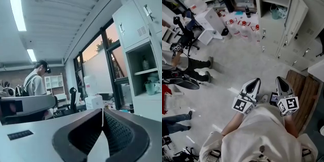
- Depth of the pale green vessel at x=149, y=88 from the viewer?
- The pale green vessel at x=149, y=88 sits about 0.49m away.
- Depth of the surface at x=72, y=17 from the viewer?
- The surface at x=72, y=17 sits about 1.69m away.
- Depth of the open locker at x=143, y=78 from the viewer?
- The open locker at x=143, y=78 sits about 0.67m away.
